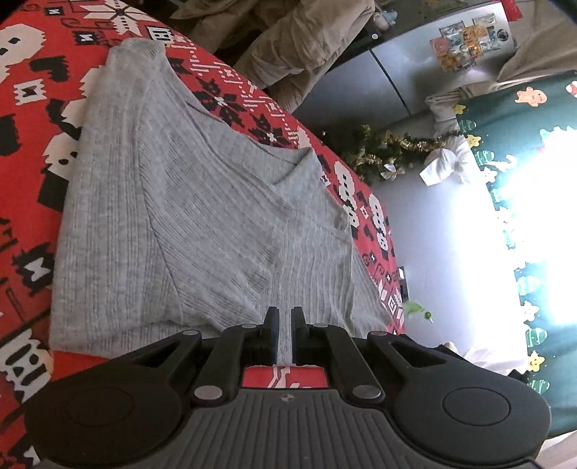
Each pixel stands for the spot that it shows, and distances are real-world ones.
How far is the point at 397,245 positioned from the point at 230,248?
114.5 cm

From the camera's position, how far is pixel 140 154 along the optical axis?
0.148 meters

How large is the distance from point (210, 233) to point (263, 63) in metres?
0.731

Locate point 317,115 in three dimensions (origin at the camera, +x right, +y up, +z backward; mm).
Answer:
(159, 756, -1353)

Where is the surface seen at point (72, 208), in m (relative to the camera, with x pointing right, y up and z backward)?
(-0.123, 0.025, -0.115)

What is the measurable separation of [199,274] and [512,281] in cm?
108.2

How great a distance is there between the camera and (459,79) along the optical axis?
0.964m

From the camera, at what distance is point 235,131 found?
9.50 inches

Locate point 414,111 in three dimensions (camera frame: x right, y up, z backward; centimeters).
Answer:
(71.1, 79.3, -125.1)

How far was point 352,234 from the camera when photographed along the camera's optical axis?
40.4 centimetres

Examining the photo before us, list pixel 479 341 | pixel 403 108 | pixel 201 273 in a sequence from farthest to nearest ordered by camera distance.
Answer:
1. pixel 403 108
2. pixel 479 341
3. pixel 201 273

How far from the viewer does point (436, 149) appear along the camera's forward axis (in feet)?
3.568

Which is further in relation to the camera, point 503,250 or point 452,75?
point 452,75

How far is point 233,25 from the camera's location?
616 mm

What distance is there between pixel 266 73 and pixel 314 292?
75.1 cm

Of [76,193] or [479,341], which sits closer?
[76,193]

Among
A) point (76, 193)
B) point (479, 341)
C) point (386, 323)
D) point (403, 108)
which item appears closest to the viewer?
point (76, 193)

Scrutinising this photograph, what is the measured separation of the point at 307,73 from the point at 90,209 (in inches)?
33.35

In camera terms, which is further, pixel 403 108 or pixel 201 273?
pixel 403 108

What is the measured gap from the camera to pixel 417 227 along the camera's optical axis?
1147 millimetres

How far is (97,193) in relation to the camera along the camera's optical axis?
0.129 meters

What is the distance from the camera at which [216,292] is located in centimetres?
18.5

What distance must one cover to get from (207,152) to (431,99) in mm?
1286
